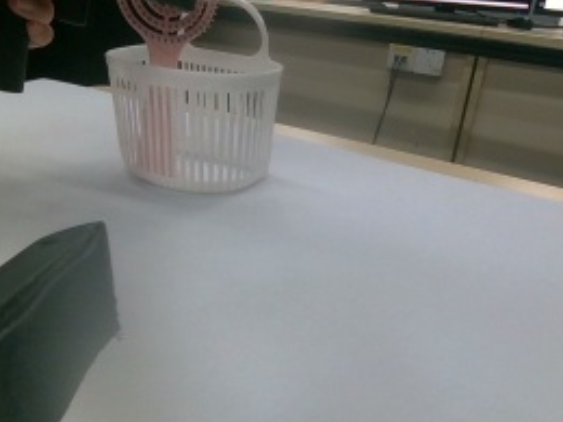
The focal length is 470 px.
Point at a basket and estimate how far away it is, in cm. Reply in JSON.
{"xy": [193, 109], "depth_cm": 32.8}
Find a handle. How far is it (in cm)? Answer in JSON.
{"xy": [5, 31], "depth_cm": 29.6}
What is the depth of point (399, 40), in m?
1.438
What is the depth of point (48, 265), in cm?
6.9
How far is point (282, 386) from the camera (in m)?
0.201
